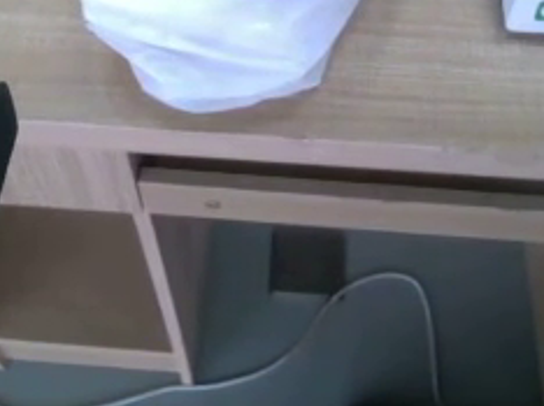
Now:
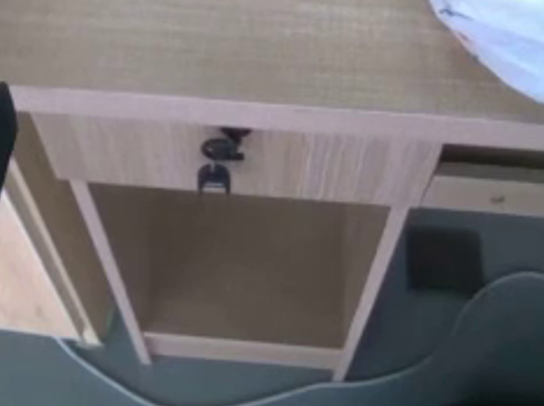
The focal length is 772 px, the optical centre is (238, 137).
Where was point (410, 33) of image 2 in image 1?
[80, 40]
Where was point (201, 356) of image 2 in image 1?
[52, 359]
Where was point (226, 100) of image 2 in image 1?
out of view
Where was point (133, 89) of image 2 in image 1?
out of view
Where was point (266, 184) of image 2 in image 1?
out of view
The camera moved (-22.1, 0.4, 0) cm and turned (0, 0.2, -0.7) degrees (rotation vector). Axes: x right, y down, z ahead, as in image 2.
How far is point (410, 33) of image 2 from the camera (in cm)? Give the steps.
Same point in image 1: (80, 40)
Lens distortion: small
Without the rotation = (80, 40) rotated by (0, -0.2, 0.7) degrees = (78, 38)
Disparity in x = 78 − 410 = -332 px
Pixels from centre = 78 − 238 = -160 px
Depth = (focal length × move right − pixels from centre × move ahead) ÷ disparity = (772 × (-22.1) − (-160) × 0) ÷ (-332) = (-17061.2 − 0) ÷ (-332) = -17061.2 ÷ (-332) = 51.4 cm
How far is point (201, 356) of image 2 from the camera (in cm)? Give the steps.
Same point in image 1: (52, 359)
Lens distortion: small
Without the rotation = (52, 359) rotated by (0, -0.2, 0.7) degrees = (46, 357)
Disparity in x = 46 − 201 = -155 px
Pixels from centre = 46 − 238 = -192 px
Depth = (focal length × move right − pixels from centre × move ahead) ÷ disparity = (772 × (-22.1) − (-192) × 0) ÷ (-155) = (-17061.2 − 0) ÷ (-155) = -17061.2 ÷ (-155) = 110.1 cm
